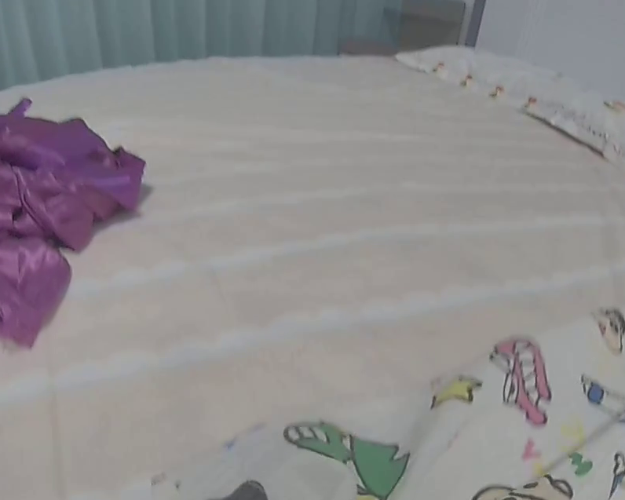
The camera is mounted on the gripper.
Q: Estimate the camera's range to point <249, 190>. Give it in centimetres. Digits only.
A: 36.6
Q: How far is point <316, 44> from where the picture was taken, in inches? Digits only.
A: 63.6
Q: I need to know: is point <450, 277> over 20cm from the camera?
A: Yep
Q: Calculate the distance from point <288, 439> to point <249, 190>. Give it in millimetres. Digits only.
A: 264
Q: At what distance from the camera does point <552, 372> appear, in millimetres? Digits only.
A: 183
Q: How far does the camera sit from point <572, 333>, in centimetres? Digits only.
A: 21.9
